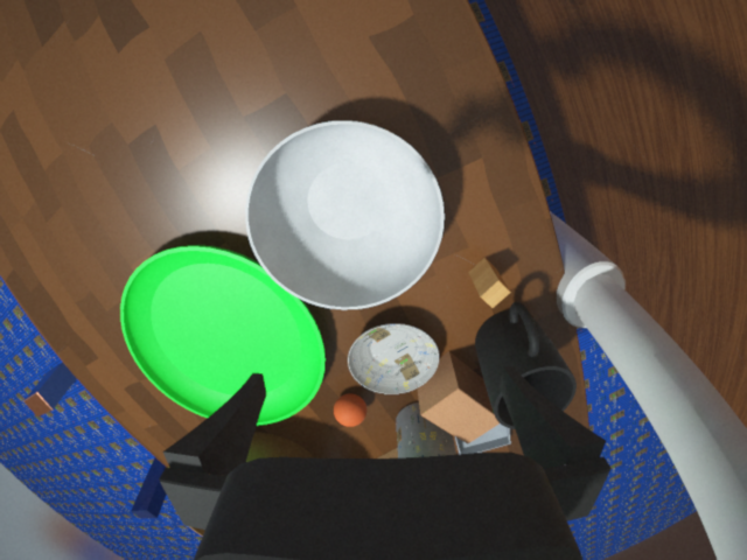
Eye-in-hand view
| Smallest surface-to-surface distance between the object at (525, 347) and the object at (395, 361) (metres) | 0.047m |
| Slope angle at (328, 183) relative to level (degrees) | 0 degrees |
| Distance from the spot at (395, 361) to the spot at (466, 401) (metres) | 0.100m |
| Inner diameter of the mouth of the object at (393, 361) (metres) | 0.100m |
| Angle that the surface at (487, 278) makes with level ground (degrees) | 90 degrees |
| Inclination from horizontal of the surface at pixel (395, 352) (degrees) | 0 degrees |
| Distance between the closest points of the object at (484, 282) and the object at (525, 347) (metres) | 0.022m |
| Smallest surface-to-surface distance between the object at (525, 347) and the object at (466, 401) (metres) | 0.017m |
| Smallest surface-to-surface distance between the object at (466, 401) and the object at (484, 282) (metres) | 0.097m |
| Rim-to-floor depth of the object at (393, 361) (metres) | 0.025m |
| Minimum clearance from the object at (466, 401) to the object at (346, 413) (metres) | 0.071m |
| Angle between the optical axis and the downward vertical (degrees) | 28 degrees |
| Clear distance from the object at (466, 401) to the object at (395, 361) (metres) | 0.005m |
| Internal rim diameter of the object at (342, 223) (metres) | 0.160m |
